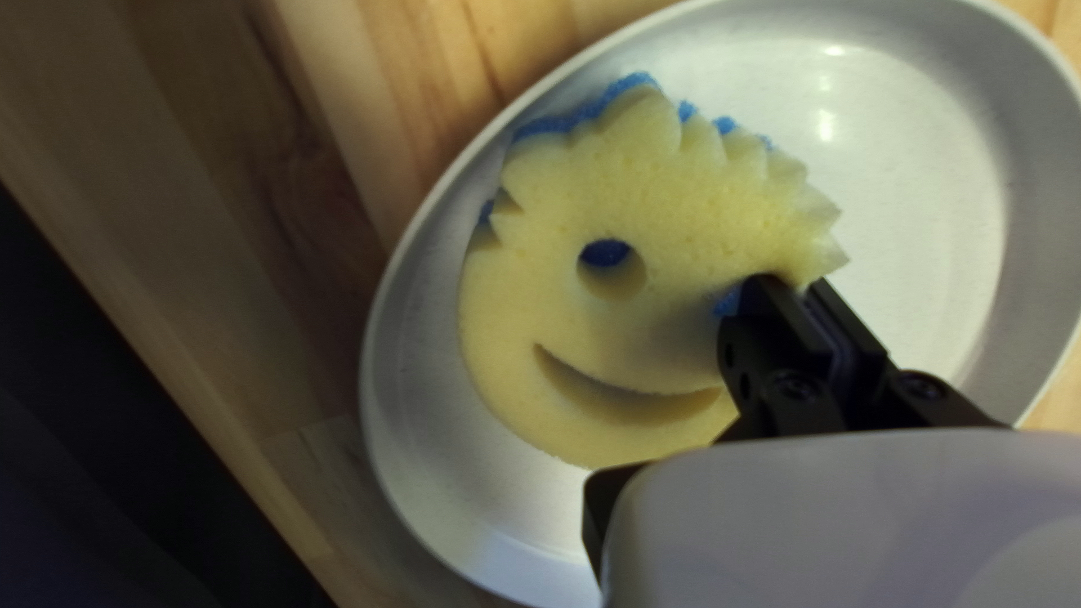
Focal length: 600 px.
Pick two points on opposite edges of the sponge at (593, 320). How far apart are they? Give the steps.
True span: about 10.1 cm
Endpoints: (515, 432), (733, 122)
Span in the image = sqrt((733 - 515)^2 + (432 - 122)^2) = 379 px
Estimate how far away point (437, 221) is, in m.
0.168
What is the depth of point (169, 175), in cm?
16.0
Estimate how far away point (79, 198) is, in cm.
16.0
